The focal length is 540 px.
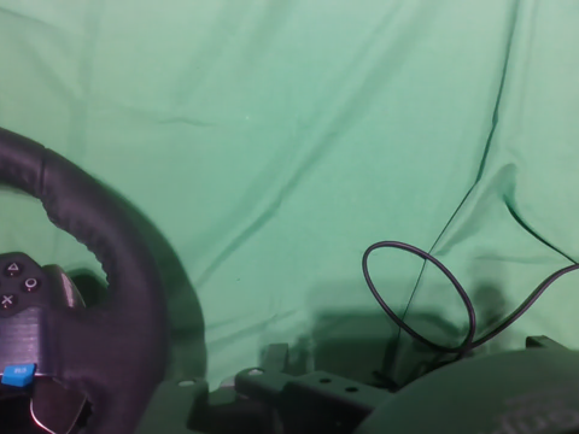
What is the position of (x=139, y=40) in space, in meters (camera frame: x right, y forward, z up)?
(-0.115, 0.424, 0.135)

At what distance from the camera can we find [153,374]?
0.973ft

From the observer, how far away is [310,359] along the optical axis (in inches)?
16.76

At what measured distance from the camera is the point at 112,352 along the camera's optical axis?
0.970 ft

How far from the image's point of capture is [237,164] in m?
0.42

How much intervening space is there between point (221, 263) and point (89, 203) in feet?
0.40

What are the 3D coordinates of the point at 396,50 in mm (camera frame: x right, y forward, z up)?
(81, 414, 127)

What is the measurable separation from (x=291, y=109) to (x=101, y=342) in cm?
22.0

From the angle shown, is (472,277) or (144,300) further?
(472,277)

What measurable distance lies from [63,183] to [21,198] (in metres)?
0.12

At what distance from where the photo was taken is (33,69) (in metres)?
0.43

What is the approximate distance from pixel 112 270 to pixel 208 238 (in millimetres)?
110

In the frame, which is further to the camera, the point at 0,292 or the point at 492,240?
the point at 492,240

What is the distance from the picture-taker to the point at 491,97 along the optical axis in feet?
1.35

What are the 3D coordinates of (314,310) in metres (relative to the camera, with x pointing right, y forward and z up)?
(0.019, 0.425, -0.073)

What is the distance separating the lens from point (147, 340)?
0.998 feet

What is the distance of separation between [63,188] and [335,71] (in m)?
0.21

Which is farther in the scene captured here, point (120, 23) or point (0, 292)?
point (120, 23)

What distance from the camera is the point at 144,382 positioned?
290 millimetres

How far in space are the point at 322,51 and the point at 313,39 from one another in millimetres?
12

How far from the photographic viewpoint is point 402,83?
415mm
